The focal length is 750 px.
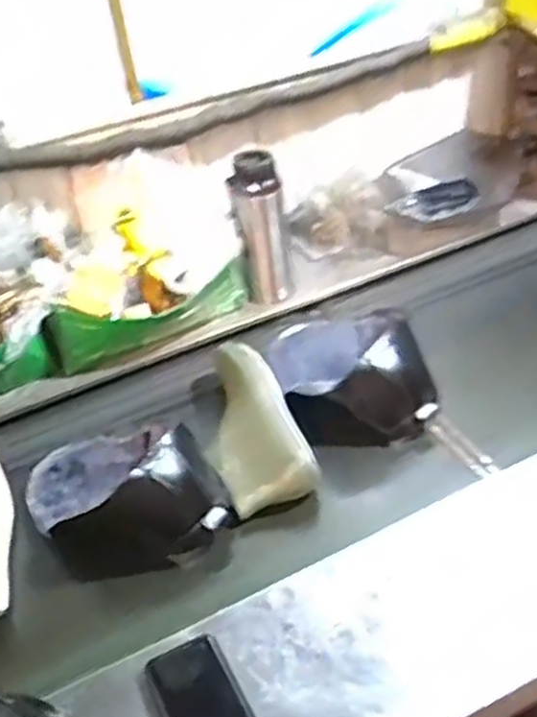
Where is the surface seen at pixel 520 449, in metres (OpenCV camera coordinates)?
(0.486, 0.180, 1.427)

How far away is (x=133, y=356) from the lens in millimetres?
1180

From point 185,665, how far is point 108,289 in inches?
24.21

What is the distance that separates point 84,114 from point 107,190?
0.360 ft

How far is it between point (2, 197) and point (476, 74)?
2.584 feet

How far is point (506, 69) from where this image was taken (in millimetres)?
1324

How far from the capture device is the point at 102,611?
0.86 m

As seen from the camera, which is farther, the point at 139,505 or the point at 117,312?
the point at 117,312

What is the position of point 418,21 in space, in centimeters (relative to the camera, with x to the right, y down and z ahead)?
(24.8, -54.5, 133.3)

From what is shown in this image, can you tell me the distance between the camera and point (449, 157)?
4.353 feet

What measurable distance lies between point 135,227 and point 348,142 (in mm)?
424

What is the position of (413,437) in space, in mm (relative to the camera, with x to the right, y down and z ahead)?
(197, 110, 1007)

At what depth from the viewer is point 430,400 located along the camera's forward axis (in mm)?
1011

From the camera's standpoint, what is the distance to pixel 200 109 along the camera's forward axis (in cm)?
121.2

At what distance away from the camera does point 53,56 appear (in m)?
1.09

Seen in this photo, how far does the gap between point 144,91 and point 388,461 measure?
0.65 meters

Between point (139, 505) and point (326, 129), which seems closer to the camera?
point (139, 505)

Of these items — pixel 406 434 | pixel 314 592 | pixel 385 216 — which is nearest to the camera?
pixel 314 592

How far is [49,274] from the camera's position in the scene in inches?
44.20

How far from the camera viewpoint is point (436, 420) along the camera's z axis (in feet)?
3.32

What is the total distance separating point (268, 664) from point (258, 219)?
67.9 cm

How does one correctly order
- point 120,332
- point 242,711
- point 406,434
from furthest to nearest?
point 120,332 > point 406,434 > point 242,711

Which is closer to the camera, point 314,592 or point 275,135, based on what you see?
point 314,592
